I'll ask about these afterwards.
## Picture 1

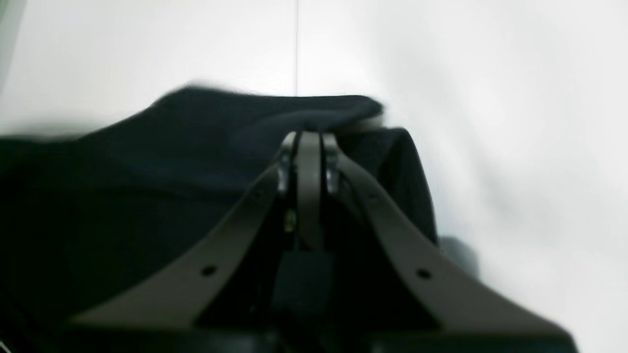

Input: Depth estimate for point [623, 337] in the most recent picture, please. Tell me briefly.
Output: About 16.9 cm.
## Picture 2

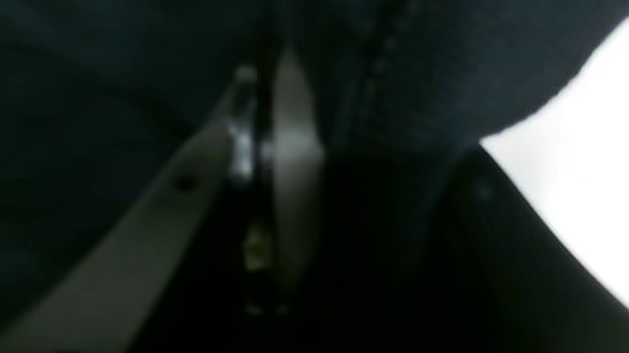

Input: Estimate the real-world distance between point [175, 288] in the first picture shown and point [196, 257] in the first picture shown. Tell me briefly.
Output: roughly 1.0 cm
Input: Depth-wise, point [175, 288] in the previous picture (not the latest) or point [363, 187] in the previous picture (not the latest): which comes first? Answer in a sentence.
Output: Point [175, 288] in the previous picture (not the latest) is in front.
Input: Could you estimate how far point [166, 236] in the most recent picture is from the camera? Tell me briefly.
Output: Depth: 7.6 cm.
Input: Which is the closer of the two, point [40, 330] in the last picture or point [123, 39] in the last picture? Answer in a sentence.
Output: That would be point [40, 330] in the last picture.
